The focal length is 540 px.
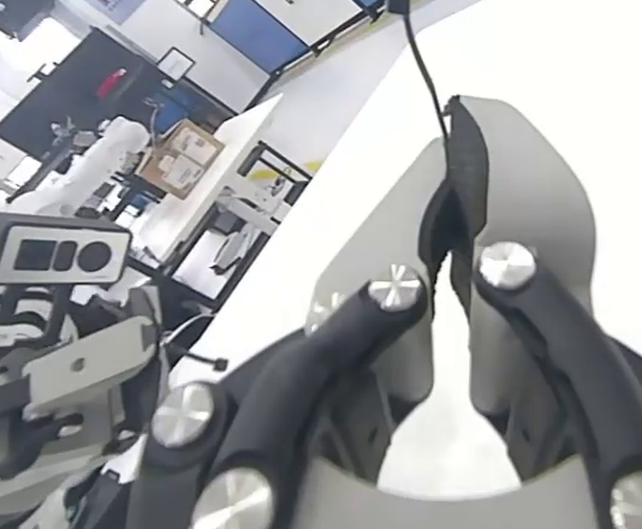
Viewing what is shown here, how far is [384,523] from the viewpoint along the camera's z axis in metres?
0.068

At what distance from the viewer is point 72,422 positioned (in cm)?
28.6

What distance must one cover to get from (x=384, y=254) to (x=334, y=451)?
0.030 metres

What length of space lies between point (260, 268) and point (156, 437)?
26.73 inches

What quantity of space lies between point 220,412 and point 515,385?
0.139ft

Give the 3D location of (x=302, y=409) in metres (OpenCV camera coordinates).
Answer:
(-0.001, 0.018, 0.079)

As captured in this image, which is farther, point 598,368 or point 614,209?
point 614,209

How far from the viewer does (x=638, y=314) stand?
0.763 ft

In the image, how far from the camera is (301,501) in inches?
2.82

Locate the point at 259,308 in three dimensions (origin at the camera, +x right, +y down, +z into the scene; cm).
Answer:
(-6.0, 4.2, 68.7)

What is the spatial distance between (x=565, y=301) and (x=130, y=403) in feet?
0.794

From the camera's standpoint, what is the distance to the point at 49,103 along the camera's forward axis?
9.238 feet

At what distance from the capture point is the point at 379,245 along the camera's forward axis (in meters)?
0.098

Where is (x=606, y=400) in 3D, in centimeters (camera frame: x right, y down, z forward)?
(3.5, 1.7, 6.5)

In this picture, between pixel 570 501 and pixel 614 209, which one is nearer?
pixel 570 501

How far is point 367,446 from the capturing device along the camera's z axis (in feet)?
0.308

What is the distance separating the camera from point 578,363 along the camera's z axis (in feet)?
0.229

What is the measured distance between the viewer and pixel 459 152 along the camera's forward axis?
0.108 metres

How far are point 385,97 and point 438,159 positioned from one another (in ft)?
2.097

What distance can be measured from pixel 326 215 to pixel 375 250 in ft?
1.878
